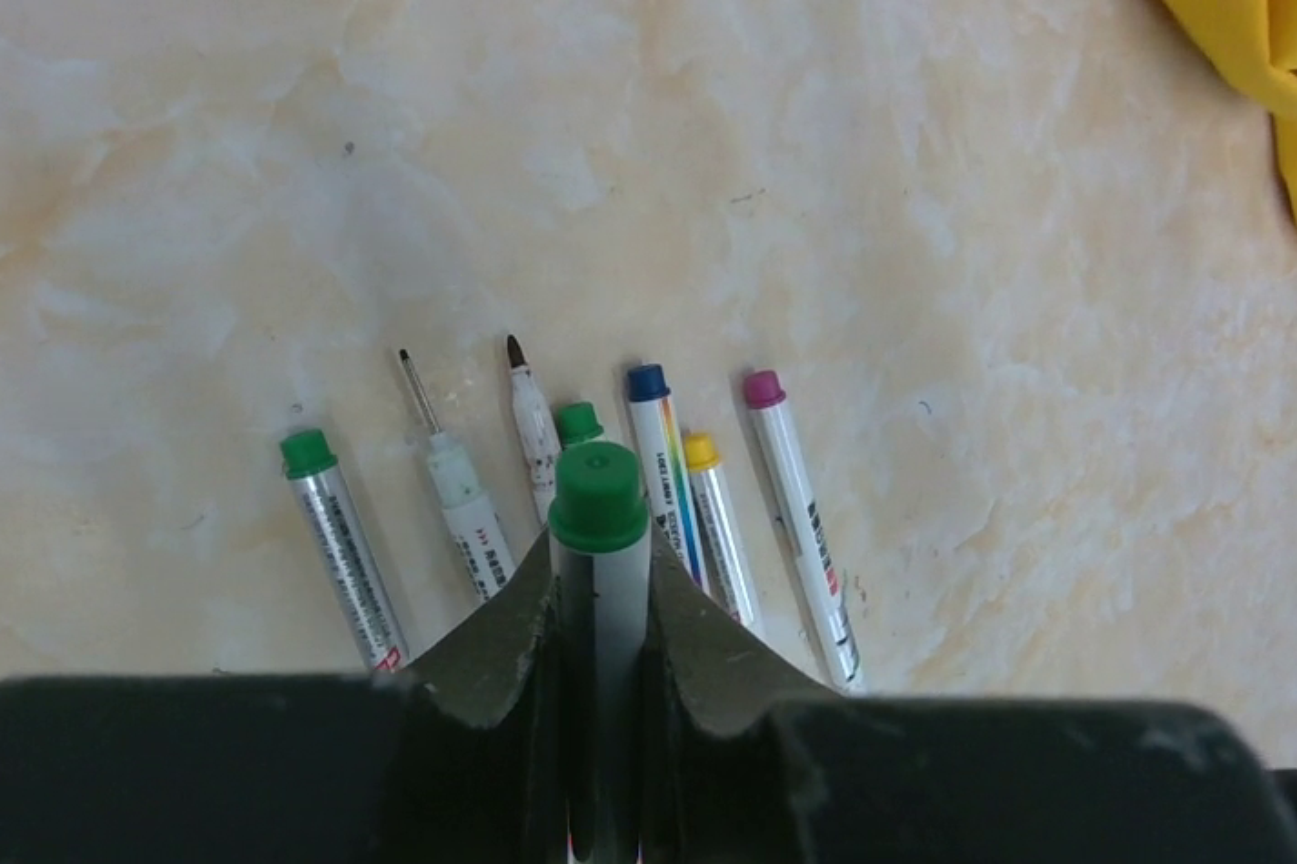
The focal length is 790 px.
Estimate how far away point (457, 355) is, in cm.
17.7
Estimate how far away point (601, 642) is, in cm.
8.4
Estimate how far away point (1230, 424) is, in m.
0.355
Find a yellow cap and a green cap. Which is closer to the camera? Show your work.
Yellow cap: at (701, 453), depth ≈ 20.2 cm
Green cap: at (599, 513), depth ≈ 7.9 cm
Depths: 7.9 < 20.2
Closer to the camera: green cap
